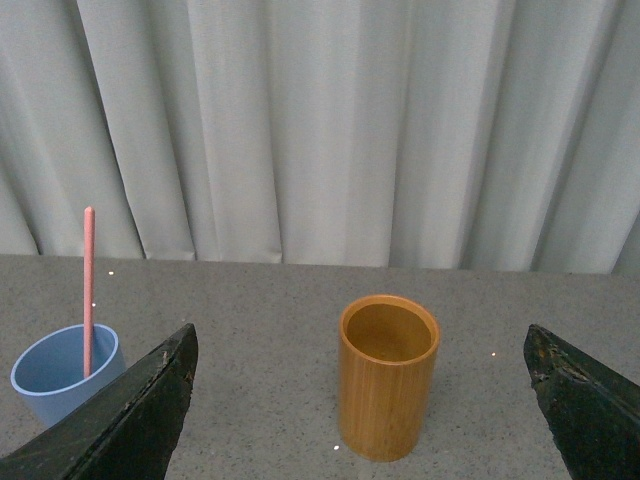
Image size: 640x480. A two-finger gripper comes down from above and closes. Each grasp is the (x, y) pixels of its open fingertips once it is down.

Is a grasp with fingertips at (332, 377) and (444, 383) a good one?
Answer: Yes

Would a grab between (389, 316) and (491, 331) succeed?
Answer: No

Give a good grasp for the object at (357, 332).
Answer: [[333, 336], [440, 353]]

